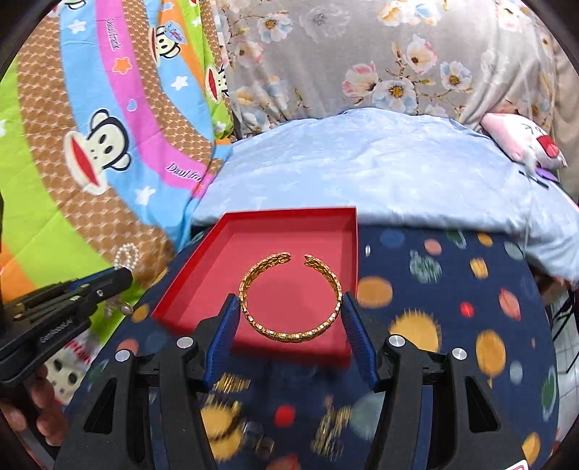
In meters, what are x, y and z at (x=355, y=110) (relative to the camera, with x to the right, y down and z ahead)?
(0.311, -0.638, 0.907)

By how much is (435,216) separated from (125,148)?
69.3 centimetres

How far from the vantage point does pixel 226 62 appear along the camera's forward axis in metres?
0.741

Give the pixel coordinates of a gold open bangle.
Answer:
(290, 331)

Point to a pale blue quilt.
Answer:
(362, 166)

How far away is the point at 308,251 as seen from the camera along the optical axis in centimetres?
35.5

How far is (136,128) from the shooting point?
444 mm

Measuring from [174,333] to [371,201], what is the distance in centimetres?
38.0

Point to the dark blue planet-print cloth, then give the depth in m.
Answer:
[452, 325], 0.201 m

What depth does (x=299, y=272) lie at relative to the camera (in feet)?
1.062

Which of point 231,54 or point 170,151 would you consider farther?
point 231,54

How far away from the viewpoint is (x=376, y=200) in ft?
1.242

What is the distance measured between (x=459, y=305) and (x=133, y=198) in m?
0.651

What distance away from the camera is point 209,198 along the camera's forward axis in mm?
506

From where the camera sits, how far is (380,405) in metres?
0.160

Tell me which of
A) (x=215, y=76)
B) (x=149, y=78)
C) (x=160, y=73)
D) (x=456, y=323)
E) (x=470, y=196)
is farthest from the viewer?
(x=215, y=76)

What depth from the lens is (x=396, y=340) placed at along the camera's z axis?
71 mm

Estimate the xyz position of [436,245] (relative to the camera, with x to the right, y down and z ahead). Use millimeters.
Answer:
(236, 3, 310)

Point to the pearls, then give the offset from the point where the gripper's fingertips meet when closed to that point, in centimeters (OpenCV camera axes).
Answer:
(127, 253), offset (-32.6, -1.6, 22.9)

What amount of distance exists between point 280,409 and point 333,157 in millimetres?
581

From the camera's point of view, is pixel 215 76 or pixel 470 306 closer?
pixel 470 306

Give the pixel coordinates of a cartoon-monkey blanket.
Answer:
[91, 145]
